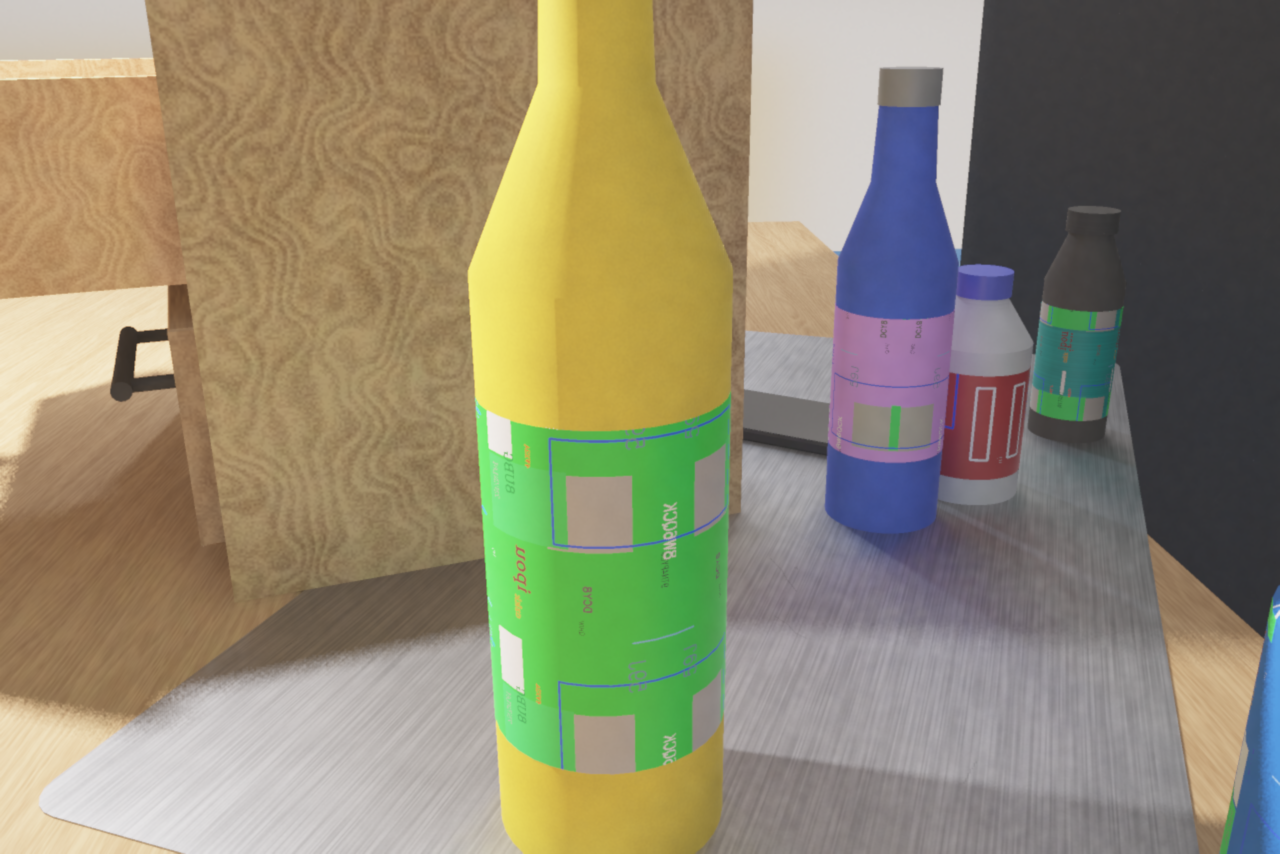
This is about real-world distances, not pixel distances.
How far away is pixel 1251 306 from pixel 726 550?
70.6 centimetres

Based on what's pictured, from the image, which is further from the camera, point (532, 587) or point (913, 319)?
point (913, 319)

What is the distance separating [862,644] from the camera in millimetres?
479

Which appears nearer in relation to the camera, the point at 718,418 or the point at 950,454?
the point at 718,418

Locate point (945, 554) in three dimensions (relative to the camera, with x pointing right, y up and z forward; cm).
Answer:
(15.3, -6.4, 55.9)

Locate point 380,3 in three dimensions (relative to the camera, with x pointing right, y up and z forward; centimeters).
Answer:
(-10.7, 17.5, 46.1)

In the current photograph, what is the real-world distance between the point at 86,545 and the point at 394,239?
24.6 cm

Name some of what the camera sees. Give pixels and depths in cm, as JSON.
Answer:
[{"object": "bottle", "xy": [893, 323], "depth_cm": 54.5}]

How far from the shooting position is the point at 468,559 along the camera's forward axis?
557 millimetres

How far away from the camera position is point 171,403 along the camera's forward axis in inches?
31.37

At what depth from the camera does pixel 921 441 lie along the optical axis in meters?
0.568

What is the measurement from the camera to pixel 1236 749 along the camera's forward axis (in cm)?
41.0

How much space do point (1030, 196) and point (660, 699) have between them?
111.8 cm

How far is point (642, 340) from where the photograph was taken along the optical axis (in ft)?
0.955

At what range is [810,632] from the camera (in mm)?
489

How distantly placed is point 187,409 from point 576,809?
0.281 meters

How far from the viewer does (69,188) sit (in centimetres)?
46.5

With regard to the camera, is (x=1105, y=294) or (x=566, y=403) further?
(x=1105, y=294)
